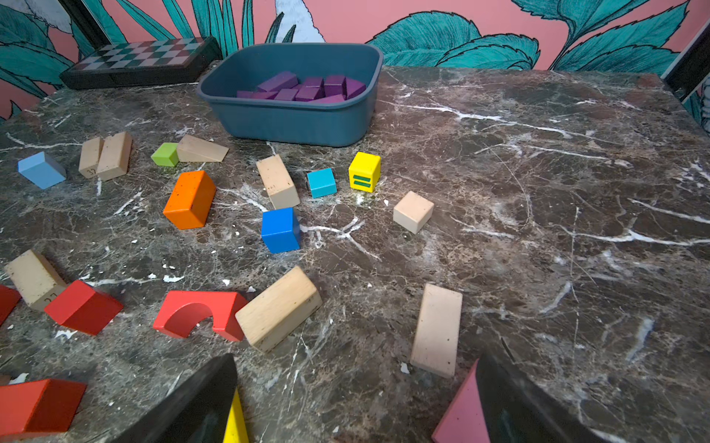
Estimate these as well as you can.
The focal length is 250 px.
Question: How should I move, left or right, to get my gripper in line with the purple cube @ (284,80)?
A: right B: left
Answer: B

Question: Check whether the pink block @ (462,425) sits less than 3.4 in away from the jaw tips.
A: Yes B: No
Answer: B

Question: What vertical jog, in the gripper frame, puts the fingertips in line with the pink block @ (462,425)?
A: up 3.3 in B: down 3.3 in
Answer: B

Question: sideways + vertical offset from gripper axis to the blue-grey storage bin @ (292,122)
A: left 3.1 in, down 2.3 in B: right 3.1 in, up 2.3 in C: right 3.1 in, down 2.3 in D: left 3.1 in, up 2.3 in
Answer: D

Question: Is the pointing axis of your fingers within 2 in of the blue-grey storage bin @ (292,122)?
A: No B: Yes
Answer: A

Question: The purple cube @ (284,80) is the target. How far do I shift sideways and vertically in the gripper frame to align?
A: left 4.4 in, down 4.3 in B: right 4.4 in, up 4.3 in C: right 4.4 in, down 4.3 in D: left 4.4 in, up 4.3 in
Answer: D

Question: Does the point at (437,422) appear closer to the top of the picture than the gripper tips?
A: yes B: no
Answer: B

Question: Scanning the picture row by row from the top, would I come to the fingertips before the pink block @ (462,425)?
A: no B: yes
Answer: B

